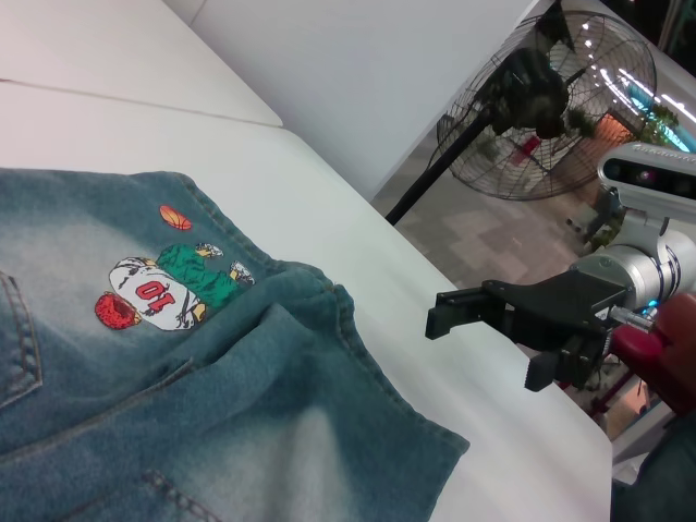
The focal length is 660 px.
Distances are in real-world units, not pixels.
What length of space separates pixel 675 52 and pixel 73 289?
6581mm

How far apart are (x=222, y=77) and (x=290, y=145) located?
13.5cm

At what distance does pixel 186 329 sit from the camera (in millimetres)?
400

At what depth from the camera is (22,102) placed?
19.28 inches

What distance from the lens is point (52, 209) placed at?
40.0 centimetres

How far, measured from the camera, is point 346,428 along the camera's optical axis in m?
0.418

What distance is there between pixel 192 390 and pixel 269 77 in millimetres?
678

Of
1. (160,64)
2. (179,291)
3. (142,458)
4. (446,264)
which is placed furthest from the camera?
(446,264)

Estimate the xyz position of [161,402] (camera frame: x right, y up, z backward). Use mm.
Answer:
(-90, -69, -322)

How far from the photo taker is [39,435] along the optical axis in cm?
27.8

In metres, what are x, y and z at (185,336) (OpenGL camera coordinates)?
(-0.096, -0.045, -0.394)

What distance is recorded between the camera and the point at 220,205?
0.576 metres

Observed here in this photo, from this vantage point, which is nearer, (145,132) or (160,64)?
(145,132)

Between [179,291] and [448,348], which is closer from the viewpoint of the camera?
[179,291]

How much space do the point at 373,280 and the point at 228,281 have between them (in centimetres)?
23.2

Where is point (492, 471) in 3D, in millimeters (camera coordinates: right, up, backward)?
(114, -166, -529)

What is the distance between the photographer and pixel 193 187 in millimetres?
543

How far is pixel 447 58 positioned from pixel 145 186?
1.641 ft

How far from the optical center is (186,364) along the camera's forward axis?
0.359 metres

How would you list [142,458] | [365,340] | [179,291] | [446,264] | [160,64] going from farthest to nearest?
[446,264] → [160,64] → [365,340] → [179,291] → [142,458]

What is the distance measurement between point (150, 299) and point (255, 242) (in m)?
0.174

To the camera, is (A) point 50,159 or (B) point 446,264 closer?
(A) point 50,159

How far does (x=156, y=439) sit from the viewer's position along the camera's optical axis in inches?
12.15
